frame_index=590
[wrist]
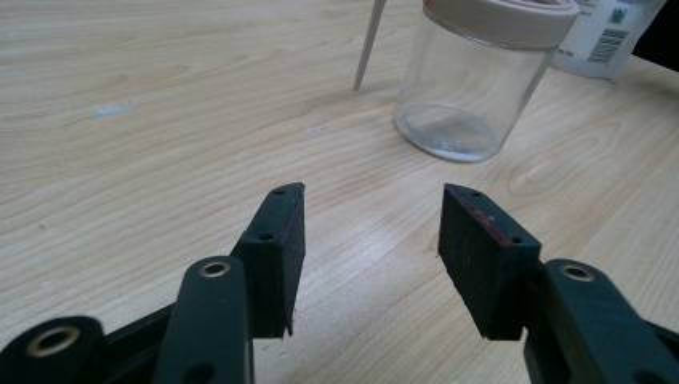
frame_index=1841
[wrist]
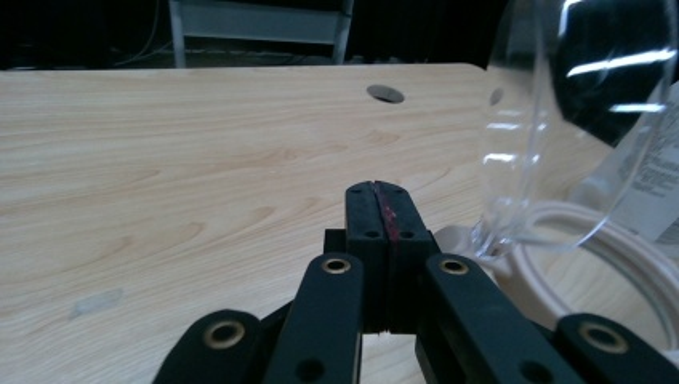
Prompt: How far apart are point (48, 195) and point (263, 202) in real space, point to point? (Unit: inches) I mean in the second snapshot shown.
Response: 5.4

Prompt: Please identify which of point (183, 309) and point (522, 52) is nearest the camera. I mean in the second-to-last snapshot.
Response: point (183, 309)

